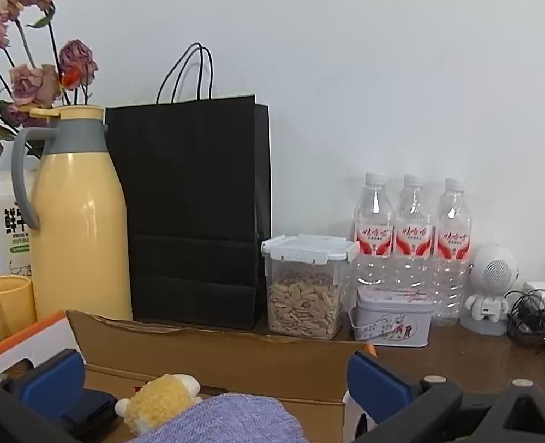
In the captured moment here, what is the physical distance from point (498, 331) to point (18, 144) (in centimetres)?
71.9

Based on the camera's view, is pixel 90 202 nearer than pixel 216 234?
Yes

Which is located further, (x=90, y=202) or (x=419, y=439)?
(x=90, y=202)

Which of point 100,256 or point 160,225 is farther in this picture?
point 160,225

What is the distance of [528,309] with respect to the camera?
54.0 cm

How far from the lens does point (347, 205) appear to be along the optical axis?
63.9 centimetres

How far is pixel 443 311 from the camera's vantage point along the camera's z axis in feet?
1.898

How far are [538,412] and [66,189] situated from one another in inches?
19.63

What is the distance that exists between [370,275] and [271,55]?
380 millimetres

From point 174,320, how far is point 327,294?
0.236 meters

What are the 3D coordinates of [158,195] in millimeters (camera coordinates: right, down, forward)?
(-167, -40, 581)

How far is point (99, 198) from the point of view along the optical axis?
1.545 feet

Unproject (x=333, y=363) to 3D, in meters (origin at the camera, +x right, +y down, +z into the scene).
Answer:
(0.059, 0.131, 0.362)

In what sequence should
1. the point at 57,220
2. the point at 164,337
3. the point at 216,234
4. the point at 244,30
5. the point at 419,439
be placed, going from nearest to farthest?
the point at 419,439 → the point at 164,337 → the point at 57,220 → the point at 216,234 → the point at 244,30

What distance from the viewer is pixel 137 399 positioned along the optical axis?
0.258 m

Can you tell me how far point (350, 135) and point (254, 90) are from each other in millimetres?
170

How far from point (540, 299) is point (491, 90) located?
0.336 m

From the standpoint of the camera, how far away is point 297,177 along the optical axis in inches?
25.48

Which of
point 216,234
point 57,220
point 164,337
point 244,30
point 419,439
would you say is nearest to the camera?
point 419,439

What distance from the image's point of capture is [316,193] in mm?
646

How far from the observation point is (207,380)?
38.4 centimetres

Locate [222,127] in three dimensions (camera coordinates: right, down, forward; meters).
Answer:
(-0.066, -0.129, 0.544)

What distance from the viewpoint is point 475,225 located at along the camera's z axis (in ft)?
1.982
